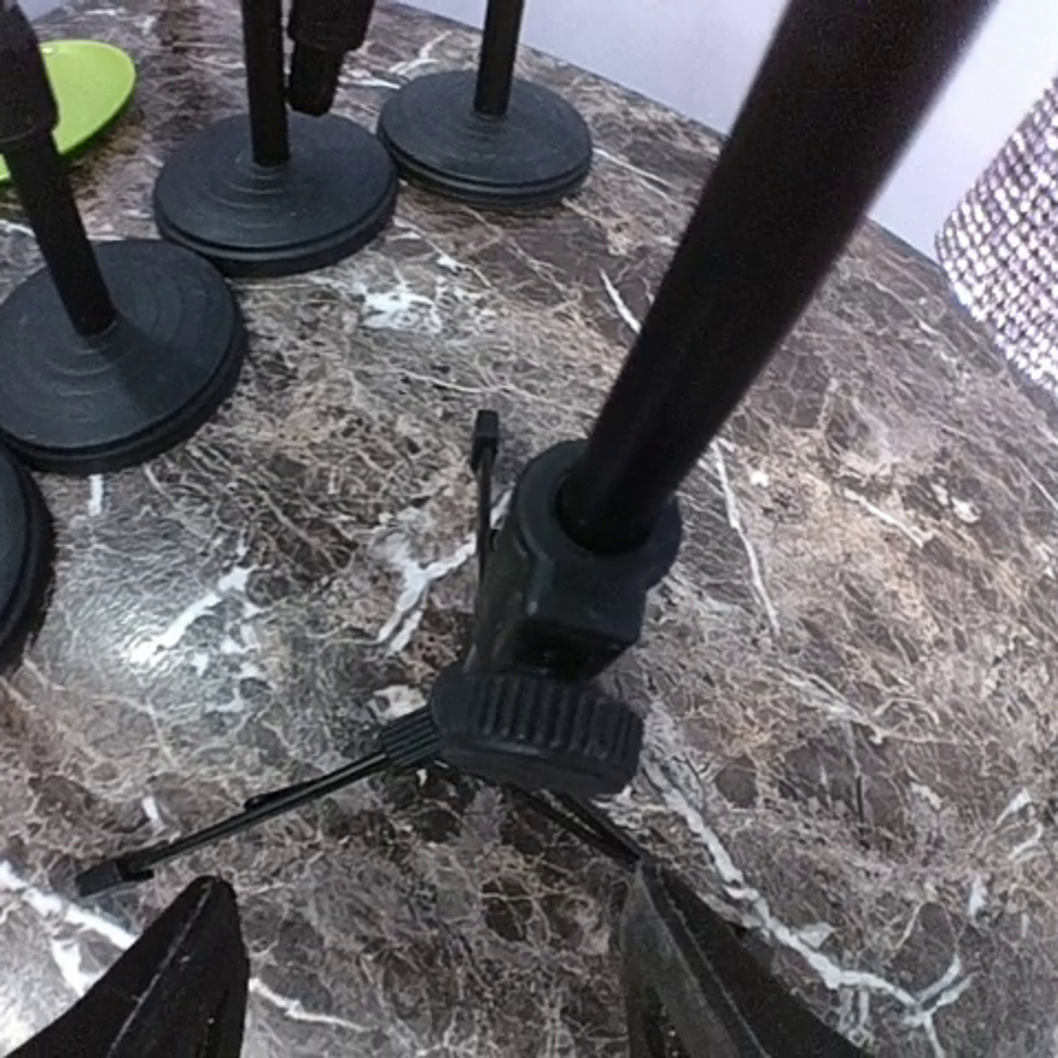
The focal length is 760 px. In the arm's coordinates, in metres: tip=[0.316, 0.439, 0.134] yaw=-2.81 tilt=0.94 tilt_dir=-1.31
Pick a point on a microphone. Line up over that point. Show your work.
Microphone: pixel (327, 31)
Where the gripper would land: (396, 905)
Error right in the image ≈ -0.038 m
Error up in the image ≈ 0.284 m
Image right, in the arm's axes = (cos(yaw), sin(yaw)) = (cos(-2.81), sin(-2.81)) = (-0.946, -0.326)
Image up, in the arm's axes = (-sin(yaw), cos(yaw)) = (0.326, -0.946)
Move = error right × image right + error up × image up = -0.038 × (-0.946, -0.326) + 0.284 × (0.326, -0.946) = (0.129, -0.256) m
Goal = tip + move = (0.316, 0.439) + (0.129, -0.256) = (0.445, 0.183) m
Length of the move = √(0.129² + (-0.256)²) = 0.287 m
Already lined up (within 0.02 m)? 0.287 ≥ 0.02, so no
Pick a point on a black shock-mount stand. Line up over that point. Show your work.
Black shock-mount stand: pixel (519, 715)
Where the gripper would land: (396, 905)
Error right in the image ≈ 0.006 m
Error up in the image ≈ 0.020 m
Image right, in the arm's axes = (cos(yaw), sin(yaw)) = (cos(-2.81), sin(-2.81)) = (-0.946, -0.326)
Image up, in the arm's axes = (-sin(yaw), cos(yaw)) = (0.326, -0.946)
Move = error right × image right + error up × image up = 0.006 × (-0.946, -0.326) + 0.020 × (0.326, -0.946) = (0.001, -0.021) m
Goal = tip + move = (0.316, 0.439) + (0.001, -0.021) = (0.317, 0.418) m
Length of the move = √(0.001² + (-0.021)²) = 0.021 m
Already lined up (within 0.02 m)? 0.021 ≥ 0.02, so no
